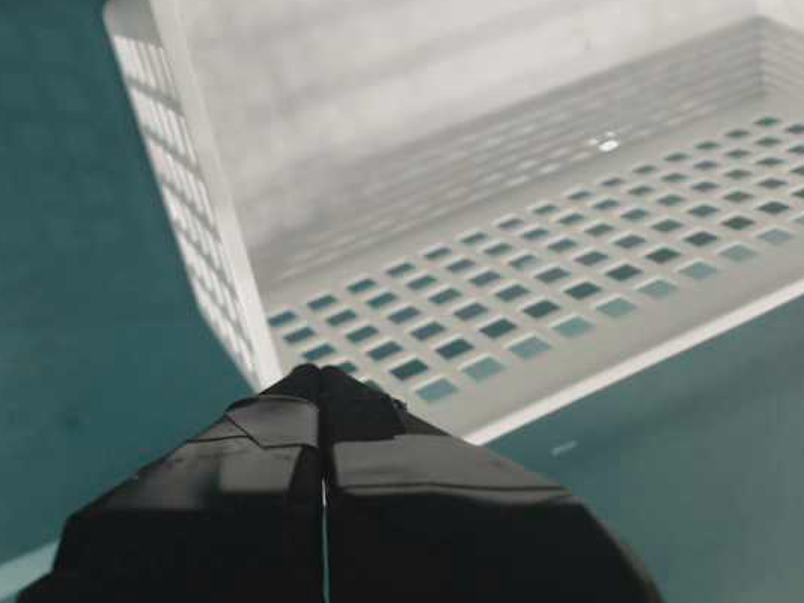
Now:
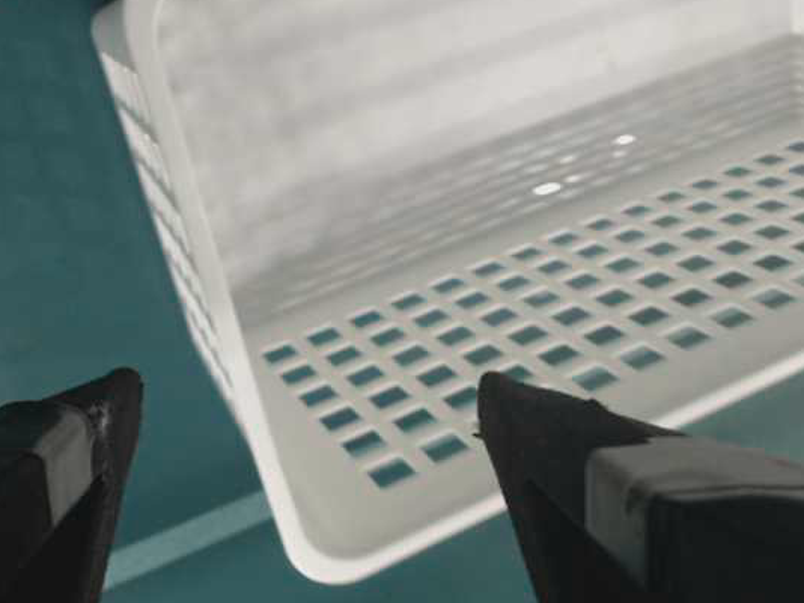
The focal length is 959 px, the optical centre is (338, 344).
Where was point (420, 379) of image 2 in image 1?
[413, 334]
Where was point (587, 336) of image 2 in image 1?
[567, 292]
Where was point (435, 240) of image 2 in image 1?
[425, 212]
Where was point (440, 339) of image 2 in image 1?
[430, 300]
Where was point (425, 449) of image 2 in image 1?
[419, 393]
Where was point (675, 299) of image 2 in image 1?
[647, 257]
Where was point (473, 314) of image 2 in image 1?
[461, 277]
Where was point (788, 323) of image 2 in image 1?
[749, 275]
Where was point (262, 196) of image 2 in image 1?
[262, 171]
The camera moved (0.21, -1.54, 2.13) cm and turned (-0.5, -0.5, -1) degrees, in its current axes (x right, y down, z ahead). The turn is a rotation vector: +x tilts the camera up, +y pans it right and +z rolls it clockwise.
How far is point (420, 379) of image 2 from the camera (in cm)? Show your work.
Match in image 1: (413, 334)
Lens distortion: small
With the camera's turn undone = (413, 334) rotated by (0.5, 0.5, 1) degrees = (422, 327)
Parallax in y = 327 - 379 = -52 px
Pixels from centre = 327 - 344 = -17 px
Depth = (focal length * move down - pixels from centre * move ahead) / parallax = (959 * (-1.54) - (-17) * 2.13) / (-52) = (-1476.86 - (-36.21)) / (-52) = -1440.65 / (-52) = 27.7 cm
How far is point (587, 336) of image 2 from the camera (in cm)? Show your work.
Match in image 1: (567, 292)
Lens distortion: small
With the camera's turn undone = (567, 292) rotated by (0.5, 0.5, 1) degrees = (577, 288)
Parallax in y = 288 - 336 = -48 px
Pixels from centre = 288 - 344 = -56 px
Depth = (focal length * move down - pixels from centre * move ahead) / parallax = (959 * (-1.54) - (-56) * 2.13) / (-48) = (-1476.86 - (-119.28)) / (-48) = -1357.58 / (-48) = 28.3 cm
